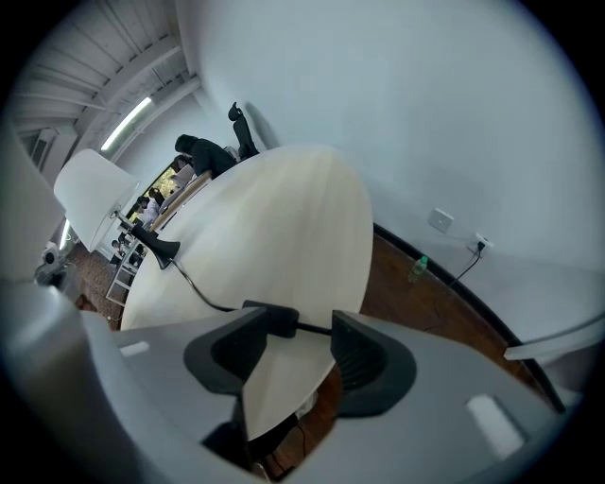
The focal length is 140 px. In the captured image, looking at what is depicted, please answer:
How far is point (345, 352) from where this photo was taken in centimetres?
7.4

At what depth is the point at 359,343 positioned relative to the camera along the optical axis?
0.207ft
